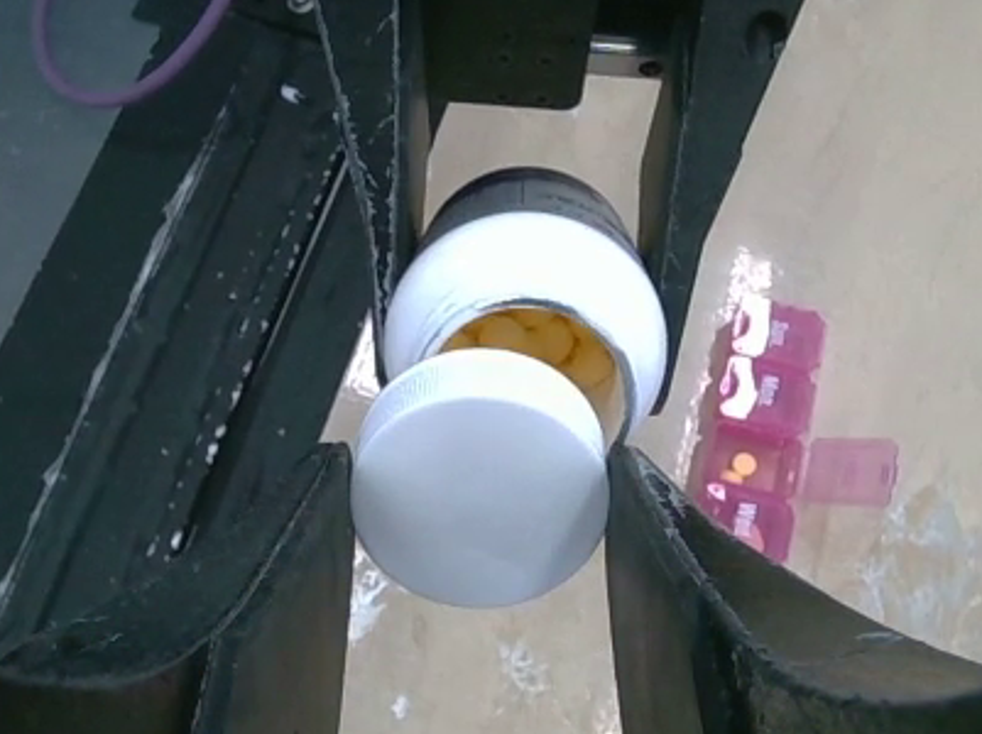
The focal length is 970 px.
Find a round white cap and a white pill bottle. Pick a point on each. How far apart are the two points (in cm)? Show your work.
Round white cap: at (481, 473), depth ≈ 13.9 cm
White pill bottle: at (525, 355), depth ≈ 14.4 cm
Difference across the image ≈ 1.8 cm
Depth difference = 14.4 - 13.9 = 0.5 cm
Straight-line distance = √(difference across the image² + depth difference²) = √(1.8² + 0.5²) = 1.9 cm
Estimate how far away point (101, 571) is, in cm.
40.5
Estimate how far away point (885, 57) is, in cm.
48.8
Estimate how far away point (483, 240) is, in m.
0.162
